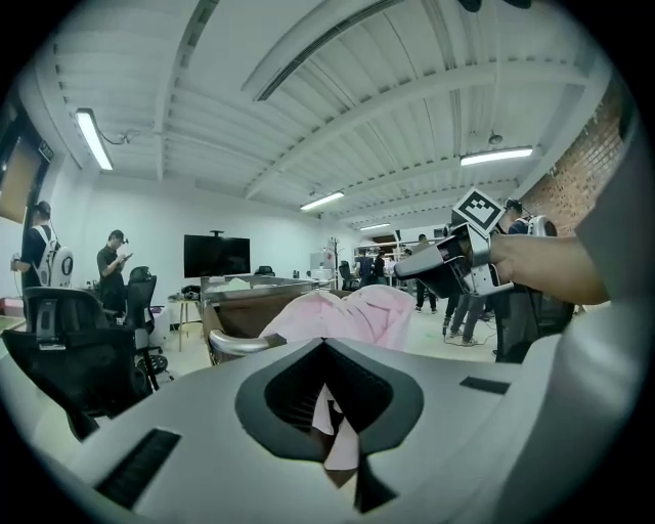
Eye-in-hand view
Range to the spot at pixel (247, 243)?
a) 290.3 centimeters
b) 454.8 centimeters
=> a
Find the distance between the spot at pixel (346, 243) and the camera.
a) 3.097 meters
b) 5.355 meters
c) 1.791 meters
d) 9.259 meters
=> b
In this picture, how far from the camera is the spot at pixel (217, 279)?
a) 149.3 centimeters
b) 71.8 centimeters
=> b
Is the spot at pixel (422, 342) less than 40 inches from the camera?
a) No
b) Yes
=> a
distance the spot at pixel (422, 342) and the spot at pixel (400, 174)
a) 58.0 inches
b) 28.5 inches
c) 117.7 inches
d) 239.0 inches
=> c
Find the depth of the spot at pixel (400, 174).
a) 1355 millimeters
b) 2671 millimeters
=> b
